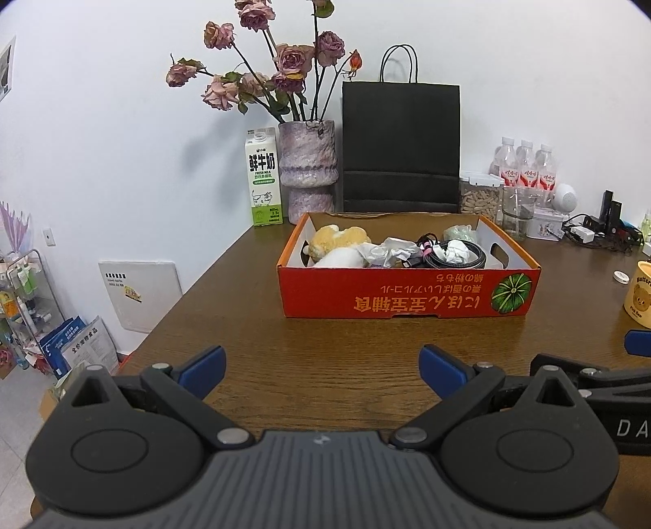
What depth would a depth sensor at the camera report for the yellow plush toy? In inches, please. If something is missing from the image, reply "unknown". 16.7
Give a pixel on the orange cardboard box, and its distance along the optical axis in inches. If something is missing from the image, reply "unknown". [407, 295], 13.4 inches
